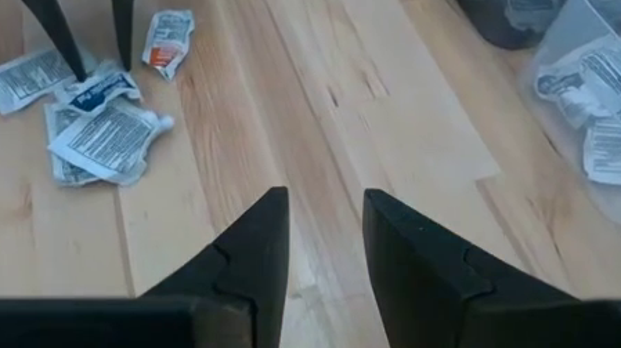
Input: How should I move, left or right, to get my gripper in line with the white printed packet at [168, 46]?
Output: left
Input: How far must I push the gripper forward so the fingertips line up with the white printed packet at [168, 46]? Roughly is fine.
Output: 192 millimeters
